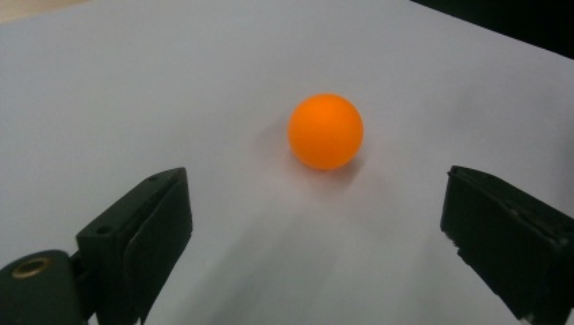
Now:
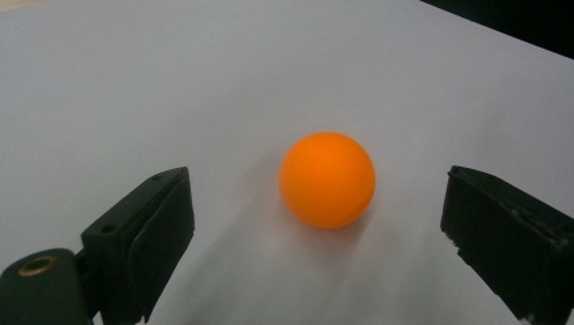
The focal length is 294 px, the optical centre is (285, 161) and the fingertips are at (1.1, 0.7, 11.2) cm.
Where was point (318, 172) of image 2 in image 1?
[318, 123]
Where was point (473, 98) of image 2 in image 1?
[452, 79]
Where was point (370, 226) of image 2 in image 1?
[361, 173]
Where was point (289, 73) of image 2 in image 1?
[291, 59]
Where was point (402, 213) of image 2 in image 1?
[388, 164]
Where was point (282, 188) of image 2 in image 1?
[290, 141]
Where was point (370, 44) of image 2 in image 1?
[363, 35]
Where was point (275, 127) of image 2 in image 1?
[282, 102]
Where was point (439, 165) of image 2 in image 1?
[419, 130]
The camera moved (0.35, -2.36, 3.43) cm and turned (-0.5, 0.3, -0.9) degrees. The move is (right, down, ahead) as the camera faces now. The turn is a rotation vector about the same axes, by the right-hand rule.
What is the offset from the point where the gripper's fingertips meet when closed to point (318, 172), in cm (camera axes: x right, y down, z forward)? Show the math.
In image 1: (318, 123)
Lens distortion: small
Without the rotation = (318, 123) rotated by (0.5, -0.3, 0.9) degrees = (317, 121)
Shift in y = 121 - 172 = -51 px
Pixels from centre = 121 - 161 = -40 px
Depth = (focal length * move down - pixels from centre * move ahead) / shift = (294 * (-2.36) - (-40) * 3.43) / (-51) = (-693.84 - (-137.2)) / (-51) = -556.64 / (-51) = 10.9 cm
Right of the camera = (x - centre x) * depth / focal length = (318 - 285) * 10.9 / 294 = 1.2 cm
Down from the camera = (y - centre y) * depth / focal length = (172 - 161) * 10.9 / 294 = 0.4 cm
Offset = (right, down, depth) - fingertips = (1.2, 0.4, 10.9) - (1.1, 0.7, 11.2) = (0.1, -0.3, -0.3) cm
Between the fingers? yes
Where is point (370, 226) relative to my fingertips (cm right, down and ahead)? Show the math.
In image 1: (361, 173)
Lens distortion: small
Without the rotation = (361, 173) rotated by (0.5, -0.3, 0.9) degrees = (359, 172)
Shift in y = 172 - 226 = -54 px
Pixels from centre = 172 - 161 = 11 px
Depth = (focal length * move down - pixels from centre * move ahead) / shift = (294 * (-2.36) - 11 * 3.43) / (-54) = (-693.84 - 37.73) / (-54) = -731.57 / (-54) = 13.5 cm
Right of the camera = (x - centre x) * depth / focal length = (370 - 285) * 13.5 / 294 = 3.9 cm
Down from the camera = (y - centre y) * depth / focal length = (226 - 161) * 13.5 / 294 = 3.0 cm
Offset = (right, down, depth) - fingertips = (3.9, 3.0, 13.5) - (1.1, 0.7, 11.2) = (2.8, 2.3, 2.3) cm
Between the fingers? no
